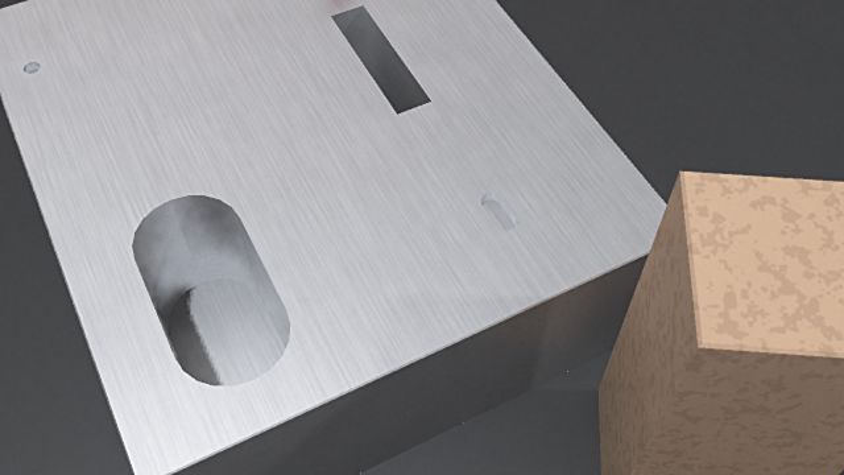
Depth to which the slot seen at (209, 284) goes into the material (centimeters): 5.0
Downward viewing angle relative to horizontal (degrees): 55
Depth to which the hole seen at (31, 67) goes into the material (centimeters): 0.4
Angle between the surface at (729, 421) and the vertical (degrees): 0
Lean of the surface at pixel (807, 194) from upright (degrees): 90
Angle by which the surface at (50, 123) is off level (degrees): 0
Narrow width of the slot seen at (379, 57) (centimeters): 1.3
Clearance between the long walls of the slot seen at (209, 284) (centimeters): 3.5
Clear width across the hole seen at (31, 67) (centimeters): 0.6
